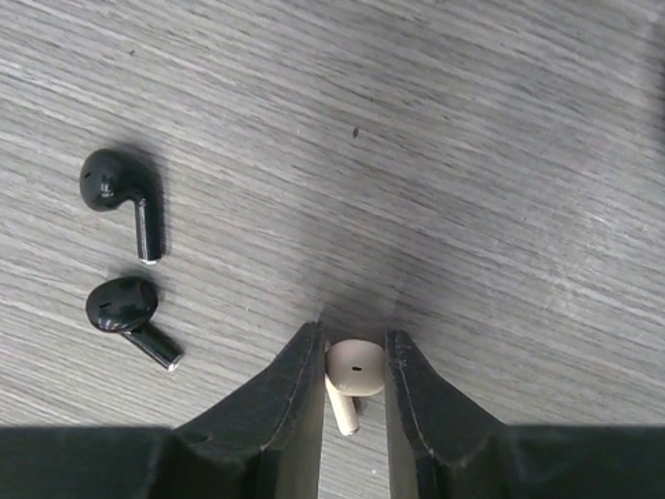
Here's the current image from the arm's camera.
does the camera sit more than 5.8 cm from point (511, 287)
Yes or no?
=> yes
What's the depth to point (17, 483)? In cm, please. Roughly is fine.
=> approx. 3 cm
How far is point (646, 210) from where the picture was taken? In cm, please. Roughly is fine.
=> approx. 12 cm
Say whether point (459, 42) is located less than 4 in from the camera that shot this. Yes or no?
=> no
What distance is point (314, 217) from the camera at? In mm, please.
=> approx. 140 mm
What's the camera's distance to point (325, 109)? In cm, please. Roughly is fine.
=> approx. 13 cm
